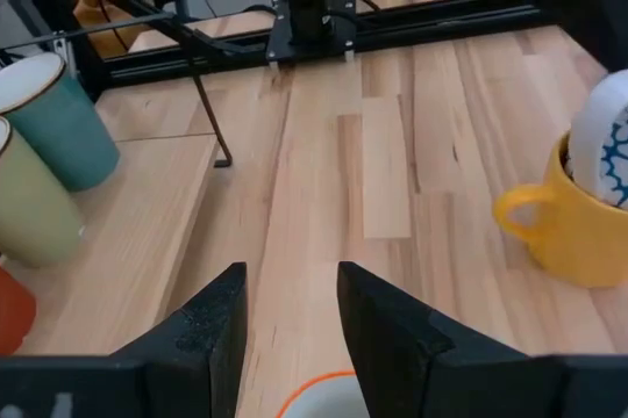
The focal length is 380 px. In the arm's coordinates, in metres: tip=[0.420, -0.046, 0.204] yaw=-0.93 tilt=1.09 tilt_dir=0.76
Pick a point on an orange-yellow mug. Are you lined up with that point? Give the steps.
Orange-yellow mug: pixel (559, 237)
Where the gripper would land if lowered straight down: below the image
Gap right in the image ~ 0.163 m
Gap up in the image ~ 0.098 m
Image right, in the arm's axes = (cos(yaw), sin(yaw)) = (cos(-0.93), sin(-0.93)) = (0.598, -0.802)
Image up, in the arm's axes = (-sin(yaw), cos(yaw)) = (0.802, 0.598)
Move = gap right * image right + gap up * image up = 0.163 * (0.598, -0.802) + 0.098 * (0.802, 0.598) = (0.176, -0.072) m
Goal = tip + move = (0.420, -0.046) + (0.176, -0.072) = (0.596, -0.118) m
Length of the move = sqrt(0.176**2 + (-0.072)**2) = 0.190 m
Lined up (within 0.02 m)? 0.190 >= 0.02, so no
